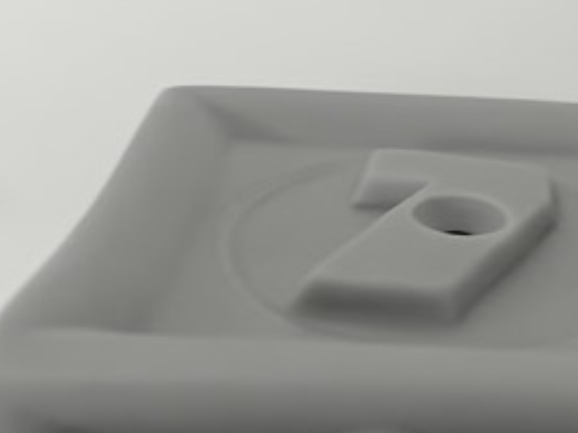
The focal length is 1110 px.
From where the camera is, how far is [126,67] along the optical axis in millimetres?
233

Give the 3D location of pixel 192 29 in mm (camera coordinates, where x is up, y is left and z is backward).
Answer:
(38, 20, -228)

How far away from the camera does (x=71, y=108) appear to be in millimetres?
238

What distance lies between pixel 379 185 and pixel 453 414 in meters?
0.028

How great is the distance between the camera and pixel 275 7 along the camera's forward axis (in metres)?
0.224

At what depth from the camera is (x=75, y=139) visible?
240 millimetres

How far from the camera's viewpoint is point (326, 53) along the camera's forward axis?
0.226 metres

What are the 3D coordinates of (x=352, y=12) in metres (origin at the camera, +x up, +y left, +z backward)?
(0.041, -0.013, -0.222)

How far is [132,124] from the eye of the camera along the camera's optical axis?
0.778 feet

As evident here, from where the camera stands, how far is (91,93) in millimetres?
236

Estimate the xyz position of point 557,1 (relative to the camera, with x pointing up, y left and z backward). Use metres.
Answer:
(0.043, -0.053, -0.216)

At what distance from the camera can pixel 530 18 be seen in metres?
0.218

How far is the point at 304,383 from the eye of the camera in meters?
0.072
